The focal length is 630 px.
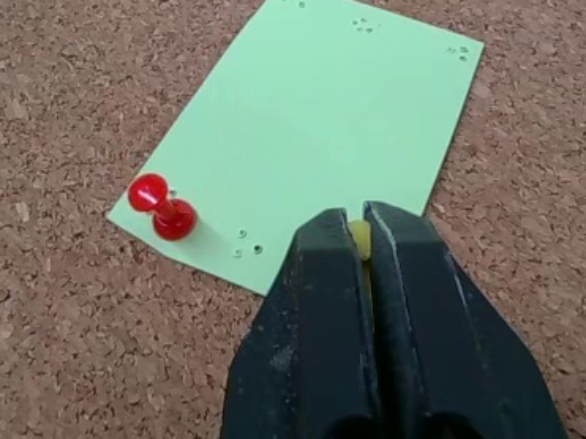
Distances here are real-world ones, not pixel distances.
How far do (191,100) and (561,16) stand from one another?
8.9 cm

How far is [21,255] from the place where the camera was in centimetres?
10.9

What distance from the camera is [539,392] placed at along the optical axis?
64mm

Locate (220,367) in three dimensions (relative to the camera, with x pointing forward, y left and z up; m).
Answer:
(0.099, 0.011, -0.023)

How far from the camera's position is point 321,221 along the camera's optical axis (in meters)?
0.094

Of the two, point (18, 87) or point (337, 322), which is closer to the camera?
point (337, 322)

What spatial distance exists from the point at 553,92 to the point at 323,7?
55 millimetres

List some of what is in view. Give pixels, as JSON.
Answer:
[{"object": "yellow pushpin", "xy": [357, 240]}]

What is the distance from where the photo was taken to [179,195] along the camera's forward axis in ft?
0.378

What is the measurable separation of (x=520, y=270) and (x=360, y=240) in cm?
3.2

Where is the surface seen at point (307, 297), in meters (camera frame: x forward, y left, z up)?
(0.073, -0.002, -0.009)

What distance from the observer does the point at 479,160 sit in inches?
4.72

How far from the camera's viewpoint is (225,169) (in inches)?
4.65

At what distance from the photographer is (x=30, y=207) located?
0.114 metres

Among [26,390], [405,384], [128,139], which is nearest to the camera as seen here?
[405,384]

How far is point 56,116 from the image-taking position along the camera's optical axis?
0.125 metres

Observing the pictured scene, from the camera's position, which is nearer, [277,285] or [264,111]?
[277,285]

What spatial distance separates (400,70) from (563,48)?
0.039m
